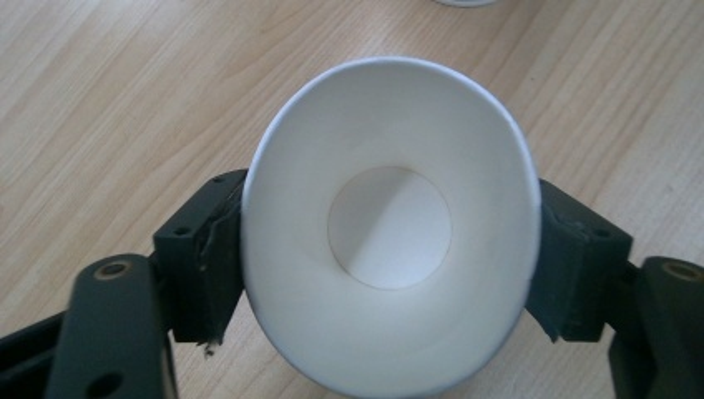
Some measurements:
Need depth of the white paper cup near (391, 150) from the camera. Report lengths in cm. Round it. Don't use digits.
Twelve centimetres

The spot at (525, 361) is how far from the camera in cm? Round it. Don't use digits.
Fourteen centimetres

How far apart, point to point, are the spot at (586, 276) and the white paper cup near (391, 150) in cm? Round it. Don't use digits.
Seven centimetres

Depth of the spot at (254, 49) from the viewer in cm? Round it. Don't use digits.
Nineteen centimetres

